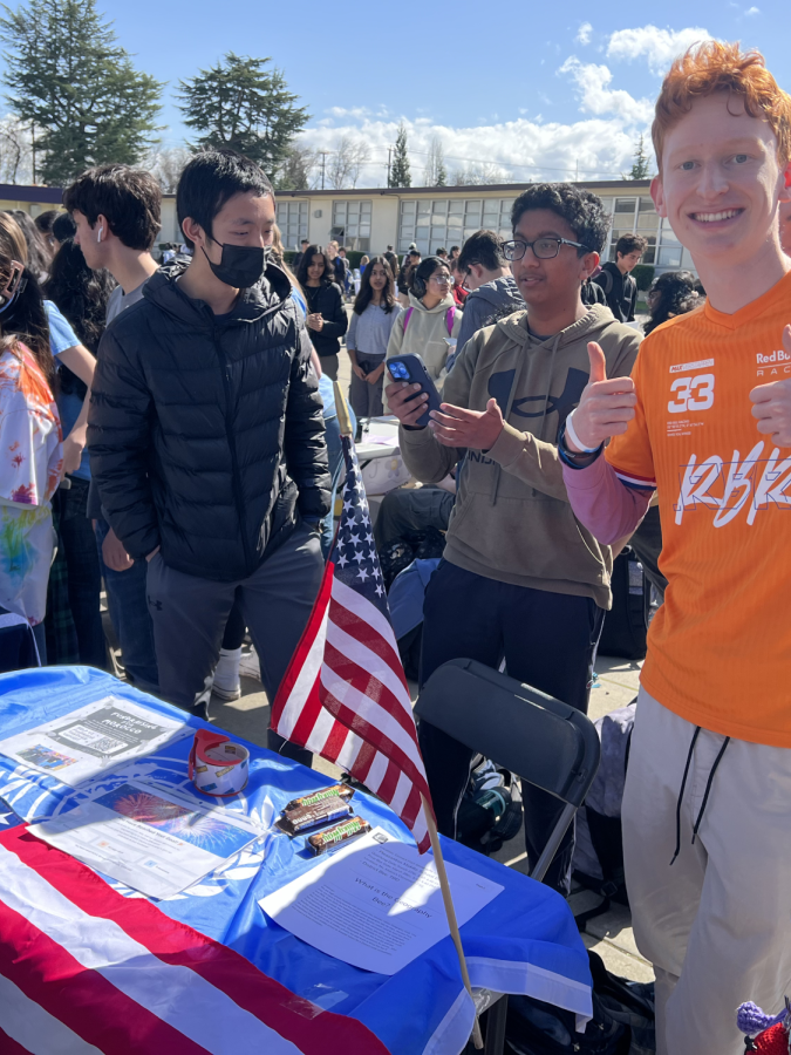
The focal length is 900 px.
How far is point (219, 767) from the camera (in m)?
1.988
